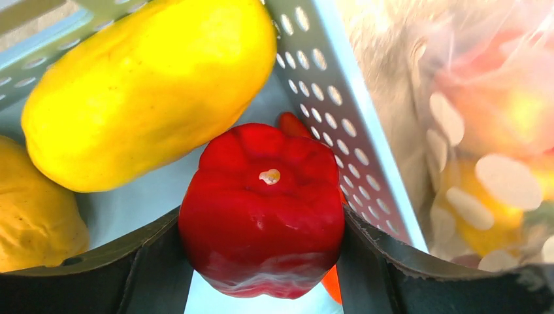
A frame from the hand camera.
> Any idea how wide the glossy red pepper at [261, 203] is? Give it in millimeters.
roughly 62 millimeters
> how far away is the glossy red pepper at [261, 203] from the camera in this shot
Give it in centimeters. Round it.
roughly 10 centimeters
